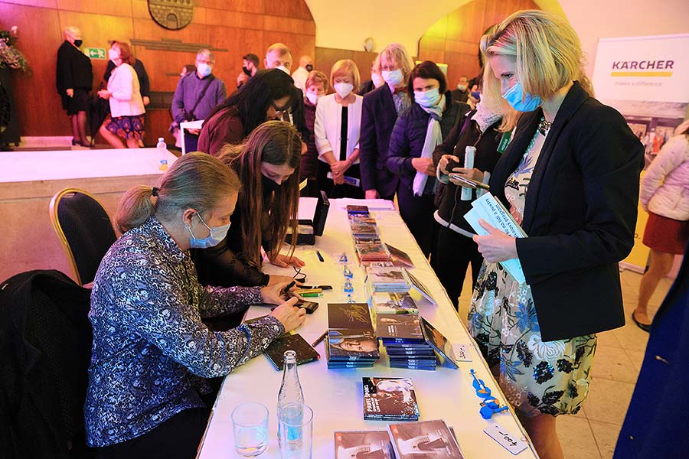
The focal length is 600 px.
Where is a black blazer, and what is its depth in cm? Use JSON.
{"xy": [577, 215], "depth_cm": 142.9}
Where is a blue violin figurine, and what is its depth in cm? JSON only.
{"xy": [487, 398], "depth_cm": 131.4}
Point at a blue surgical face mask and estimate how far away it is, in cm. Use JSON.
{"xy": [211, 237], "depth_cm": 153.1}
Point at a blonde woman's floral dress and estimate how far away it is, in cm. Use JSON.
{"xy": [520, 328], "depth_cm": 154.2}
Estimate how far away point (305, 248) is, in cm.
219.7
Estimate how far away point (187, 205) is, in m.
1.46
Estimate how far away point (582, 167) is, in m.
1.36
